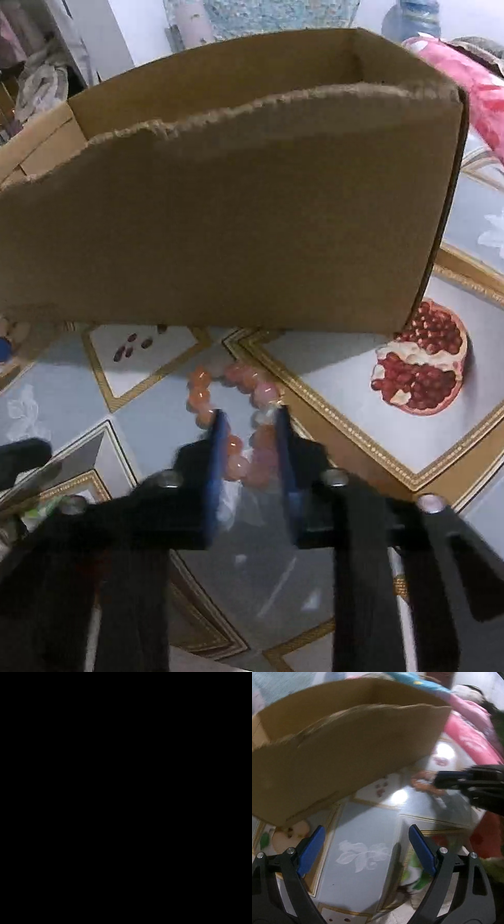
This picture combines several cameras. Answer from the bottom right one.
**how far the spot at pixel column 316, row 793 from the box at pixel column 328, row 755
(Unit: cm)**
approx. 4.6 cm

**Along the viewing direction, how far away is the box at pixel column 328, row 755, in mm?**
approx. 74 mm

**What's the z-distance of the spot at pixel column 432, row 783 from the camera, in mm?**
approx. 178 mm

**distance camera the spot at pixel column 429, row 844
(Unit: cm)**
approx. 8.2 cm

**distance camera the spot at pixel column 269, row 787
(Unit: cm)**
approx. 5.8 cm

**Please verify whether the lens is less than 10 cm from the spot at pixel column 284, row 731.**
no

